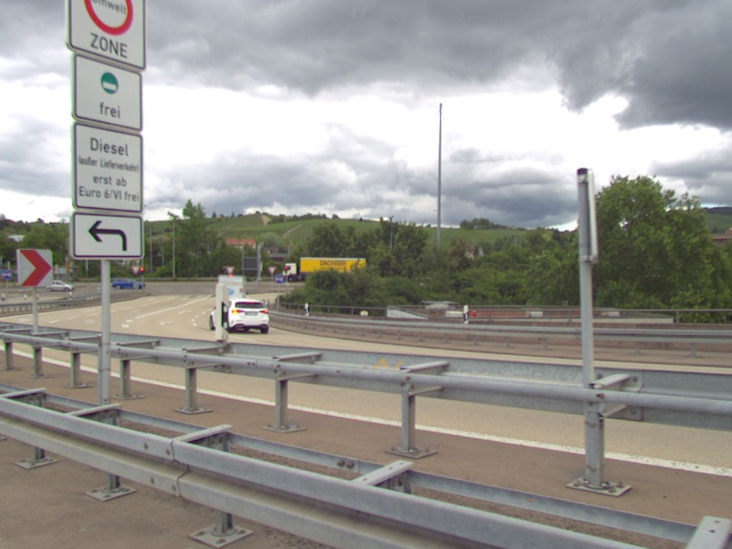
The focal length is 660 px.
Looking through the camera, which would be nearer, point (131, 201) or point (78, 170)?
point (78, 170)

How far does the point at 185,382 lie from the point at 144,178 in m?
3.75

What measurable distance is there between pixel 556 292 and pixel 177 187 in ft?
199

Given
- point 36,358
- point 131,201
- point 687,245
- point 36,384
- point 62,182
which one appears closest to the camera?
point 62,182

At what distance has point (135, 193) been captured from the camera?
20.5 ft

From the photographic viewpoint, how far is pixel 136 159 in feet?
20.6

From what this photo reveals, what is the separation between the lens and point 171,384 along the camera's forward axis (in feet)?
29.2

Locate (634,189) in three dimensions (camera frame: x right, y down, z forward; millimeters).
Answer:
(25237, -7771, 62842)

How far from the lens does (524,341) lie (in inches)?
800

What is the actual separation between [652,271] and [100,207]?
2380 inches

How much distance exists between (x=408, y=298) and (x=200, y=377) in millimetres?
69024

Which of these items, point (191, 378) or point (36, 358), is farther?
point (36, 358)

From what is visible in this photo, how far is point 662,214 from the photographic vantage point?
58.8 m

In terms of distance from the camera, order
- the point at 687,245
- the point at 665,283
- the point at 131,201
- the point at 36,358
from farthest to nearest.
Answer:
1. the point at 665,283
2. the point at 687,245
3. the point at 36,358
4. the point at 131,201

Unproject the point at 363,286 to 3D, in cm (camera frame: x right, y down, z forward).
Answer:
(-35, 120, 7017)

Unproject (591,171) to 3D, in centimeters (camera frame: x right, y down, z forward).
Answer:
(130, -57, 384)

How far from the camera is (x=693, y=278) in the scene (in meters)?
59.8

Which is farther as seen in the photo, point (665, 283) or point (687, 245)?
point (665, 283)

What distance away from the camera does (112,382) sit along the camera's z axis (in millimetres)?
8277

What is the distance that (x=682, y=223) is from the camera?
191 feet

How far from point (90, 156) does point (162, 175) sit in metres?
0.69

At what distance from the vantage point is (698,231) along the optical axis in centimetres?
5984

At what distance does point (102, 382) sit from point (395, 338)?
1692cm
